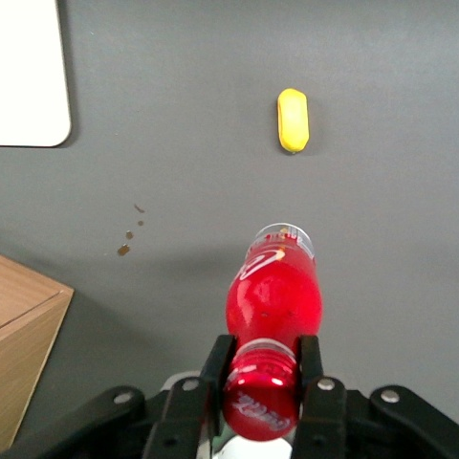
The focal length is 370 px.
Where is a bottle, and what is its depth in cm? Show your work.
Location: (273, 306)
Endpoints: (229, 330), (316, 333)
Apparent size = √((316 − 229)² + (333 − 330)²) = 87 px
Physical size ≈ 3.8 cm
Depth = focal length × physical size / apparent size = 370 × 3.8 / 87 = 16.2 cm
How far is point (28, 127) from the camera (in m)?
0.54
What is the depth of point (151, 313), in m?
0.61
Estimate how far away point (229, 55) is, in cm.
51.6
